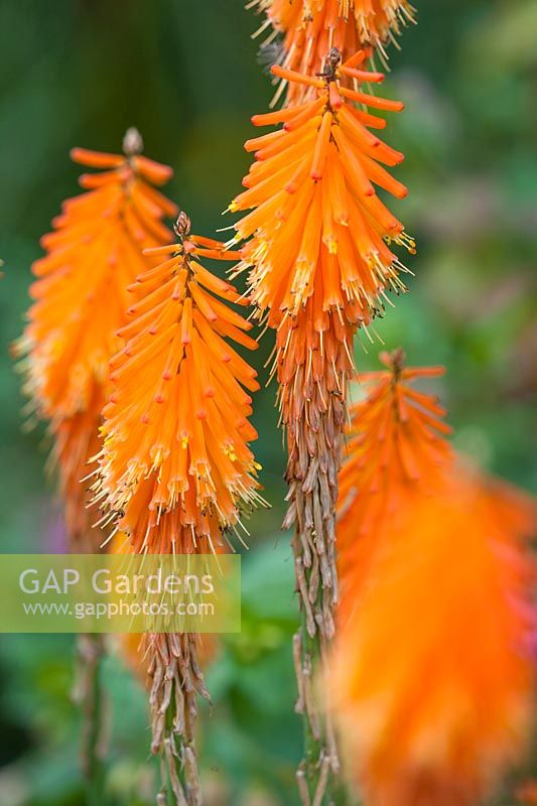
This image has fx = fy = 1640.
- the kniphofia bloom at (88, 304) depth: 54.1 centimetres.
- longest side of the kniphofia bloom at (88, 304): 13.5 centimetres.
